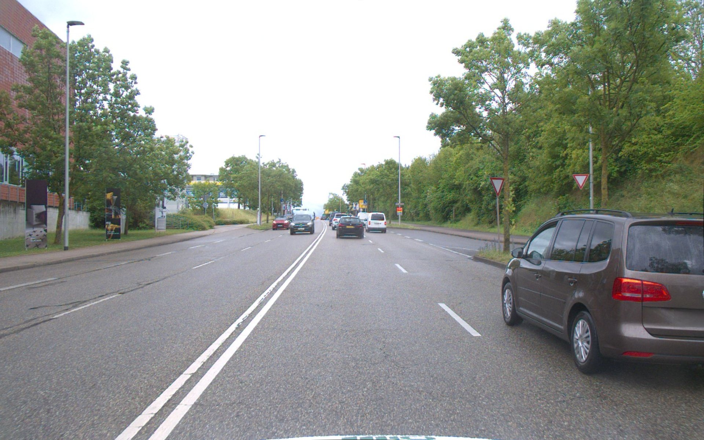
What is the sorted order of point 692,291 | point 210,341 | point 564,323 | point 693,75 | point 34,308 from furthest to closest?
1. point 693,75
2. point 34,308
3. point 210,341
4. point 564,323
5. point 692,291

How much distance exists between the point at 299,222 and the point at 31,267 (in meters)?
29.0

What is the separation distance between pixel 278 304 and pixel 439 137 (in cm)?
1316

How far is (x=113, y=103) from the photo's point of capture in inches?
1245

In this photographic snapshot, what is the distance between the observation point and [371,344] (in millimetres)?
7320

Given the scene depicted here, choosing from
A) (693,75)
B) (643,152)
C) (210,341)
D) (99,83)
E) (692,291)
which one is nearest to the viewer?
(692,291)

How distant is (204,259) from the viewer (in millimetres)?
22410

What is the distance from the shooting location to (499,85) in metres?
19.8

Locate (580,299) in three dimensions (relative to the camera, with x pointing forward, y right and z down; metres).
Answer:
(6.19, 2.34, 0.83)

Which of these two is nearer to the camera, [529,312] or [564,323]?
[564,323]

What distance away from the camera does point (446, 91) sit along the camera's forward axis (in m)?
20.4

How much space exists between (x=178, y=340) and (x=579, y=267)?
4.96 m

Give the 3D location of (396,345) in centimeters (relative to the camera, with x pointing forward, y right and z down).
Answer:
(718, 46, 150)

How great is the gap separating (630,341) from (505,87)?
1755cm

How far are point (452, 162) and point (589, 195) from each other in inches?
1258

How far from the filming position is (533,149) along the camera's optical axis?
40730 millimetres

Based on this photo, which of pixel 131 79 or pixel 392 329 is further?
pixel 131 79

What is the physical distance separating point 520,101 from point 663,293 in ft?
61.0

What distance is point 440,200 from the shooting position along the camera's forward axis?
68389mm

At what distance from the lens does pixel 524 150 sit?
45.8 meters

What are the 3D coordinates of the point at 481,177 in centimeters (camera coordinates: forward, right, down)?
(4951, 1037, -311)

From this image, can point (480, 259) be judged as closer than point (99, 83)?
Yes

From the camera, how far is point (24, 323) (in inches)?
368
